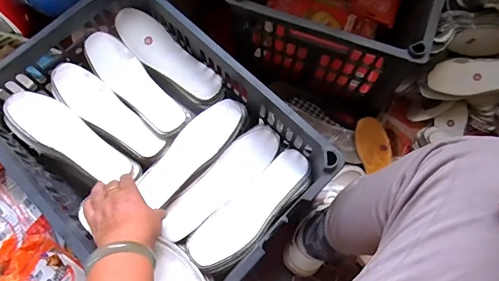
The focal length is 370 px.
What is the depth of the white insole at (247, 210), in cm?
56.4
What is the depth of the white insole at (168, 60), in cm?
64.8
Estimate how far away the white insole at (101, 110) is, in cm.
62.3
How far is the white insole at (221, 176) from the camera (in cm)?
58.8
